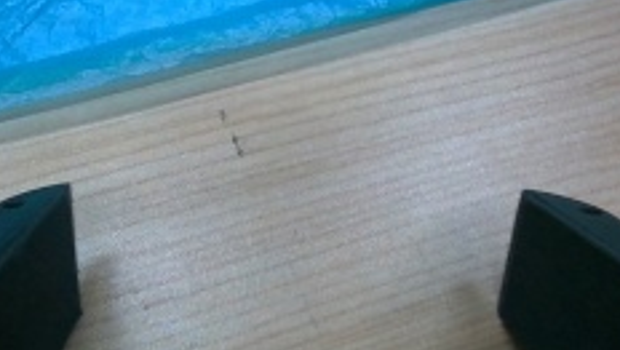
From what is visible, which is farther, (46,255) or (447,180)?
(447,180)

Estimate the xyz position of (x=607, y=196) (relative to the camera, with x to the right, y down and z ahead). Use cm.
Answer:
(5.7, 0.4, 11.9)

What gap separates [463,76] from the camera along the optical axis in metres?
0.131

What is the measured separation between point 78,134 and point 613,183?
106 millimetres

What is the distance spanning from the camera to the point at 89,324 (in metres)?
0.095

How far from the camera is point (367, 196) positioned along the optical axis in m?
0.113

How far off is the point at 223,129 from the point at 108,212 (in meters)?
0.028

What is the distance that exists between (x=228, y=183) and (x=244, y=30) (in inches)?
1.54

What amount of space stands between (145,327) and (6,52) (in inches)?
2.80

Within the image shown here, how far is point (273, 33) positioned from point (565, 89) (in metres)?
0.063

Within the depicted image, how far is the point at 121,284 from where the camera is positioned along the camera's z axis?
0.326 feet

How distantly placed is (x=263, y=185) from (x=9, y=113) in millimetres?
55

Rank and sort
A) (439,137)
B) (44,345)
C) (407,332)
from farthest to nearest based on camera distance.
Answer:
(439,137)
(407,332)
(44,345)

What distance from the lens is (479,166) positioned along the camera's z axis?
11.9 centimetres

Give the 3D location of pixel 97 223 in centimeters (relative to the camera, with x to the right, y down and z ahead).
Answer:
(-4.0, 0.9, 10.5)

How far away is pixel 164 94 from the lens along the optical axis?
0.120 m

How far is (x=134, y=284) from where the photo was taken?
0.327ft

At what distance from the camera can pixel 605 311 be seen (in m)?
0.073

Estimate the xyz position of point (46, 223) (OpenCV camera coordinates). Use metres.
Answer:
(-0.036, 0.007, 0.076)

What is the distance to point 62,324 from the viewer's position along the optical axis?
81 millimetres

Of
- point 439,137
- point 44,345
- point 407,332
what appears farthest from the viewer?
point 439,137

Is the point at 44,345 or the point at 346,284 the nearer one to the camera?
the point at 44,345

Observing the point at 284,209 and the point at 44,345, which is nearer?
the point at 44,345
